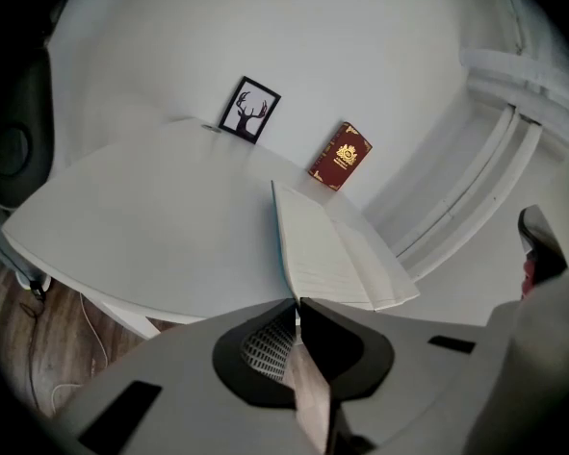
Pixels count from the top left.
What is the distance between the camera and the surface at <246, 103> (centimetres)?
40.3
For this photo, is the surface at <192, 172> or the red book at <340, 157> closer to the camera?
surface at <192, 172>
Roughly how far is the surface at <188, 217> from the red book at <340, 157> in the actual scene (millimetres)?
615
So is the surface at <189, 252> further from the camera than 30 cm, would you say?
nope
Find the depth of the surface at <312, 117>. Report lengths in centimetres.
47.3
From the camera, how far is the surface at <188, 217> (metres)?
0.145
